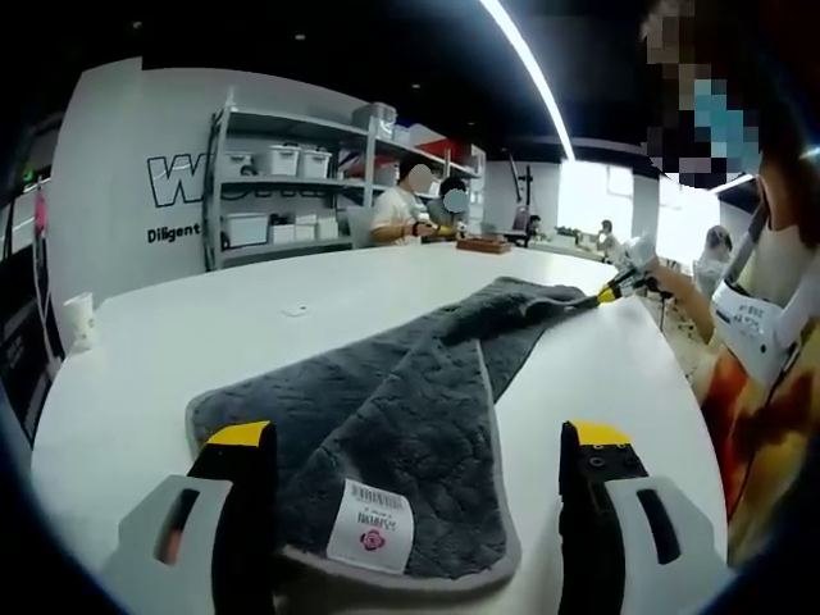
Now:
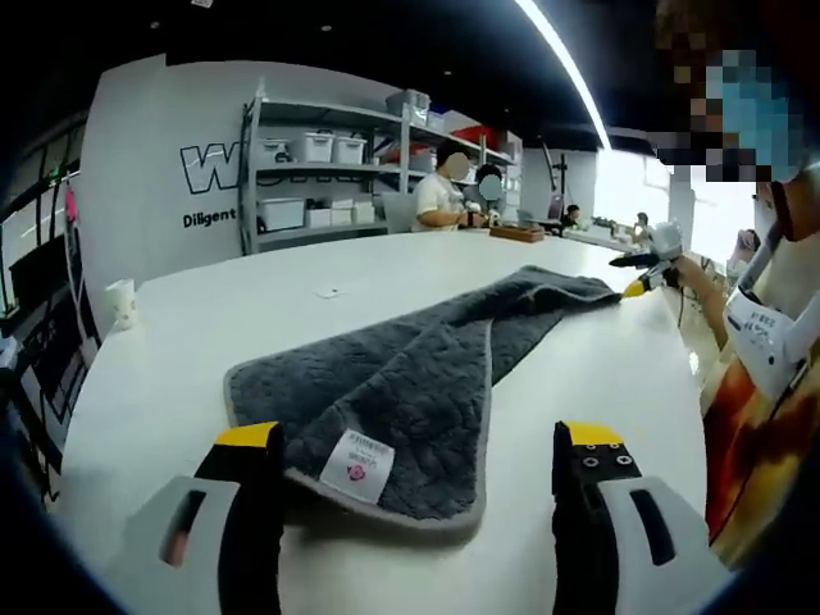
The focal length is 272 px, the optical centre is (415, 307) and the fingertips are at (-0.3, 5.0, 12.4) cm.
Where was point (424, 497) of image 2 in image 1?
[451, 549]
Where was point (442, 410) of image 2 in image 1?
[448, 440]
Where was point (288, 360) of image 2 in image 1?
[257, 389]
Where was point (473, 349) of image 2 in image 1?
[469, 367]
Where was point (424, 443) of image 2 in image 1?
[434, 482]
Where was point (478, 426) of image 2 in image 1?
[490, 453]
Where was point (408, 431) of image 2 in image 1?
[414, 471]
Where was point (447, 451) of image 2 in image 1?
[462, 488]
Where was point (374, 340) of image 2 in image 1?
[352, 360]
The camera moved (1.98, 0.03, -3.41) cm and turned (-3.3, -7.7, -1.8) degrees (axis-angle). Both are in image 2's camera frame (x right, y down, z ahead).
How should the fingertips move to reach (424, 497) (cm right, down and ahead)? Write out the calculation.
In image 1: (451, 549)
Lens distortion: too large to triangulate
Depth ≈ 12.6 cm
Right of the camera ≈ 0.5 cm
Down from the camera ≈ 10.7 cm
From the fingertips = (right, down, depth) − fingertips = (0.5, 10.7, 12.6) − (-0.3, 5.0, 12.4) = (0.8, 5.7, 0.2) cm
Between the fingers? no
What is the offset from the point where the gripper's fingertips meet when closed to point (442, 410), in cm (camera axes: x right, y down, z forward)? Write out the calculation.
In image 1: (448, 440)
Lens distortion: small
With the camera's turn undone = (448, 440) rotated by (3.3, 7.7, 1.8) degrees = (481, 426)
Parallax in x = 481 − 442 = 39 px
Pixels from centre = 481 − 415 = 66 px
Depth = (focal length × move right − pixels from centre × move ahead) ÷ parallax = (272 × 1.98 − 66 × (-3.41)) ÷ 39 = (538.56 − (-225.06)) ÷ 39 = 763.62 ÷ 39 = 19.6 cm
Right of the camera ≈ 2.1 cm
Down from the camera ≈ 7.9 cm
From the fingertips = (right, down, depth) − fingertips = (2.1, 7.9, 19.6) − (-0.3, 5.0, 12.4) = (2.4, 2.9, 7.2) cm
Between the fingers? no
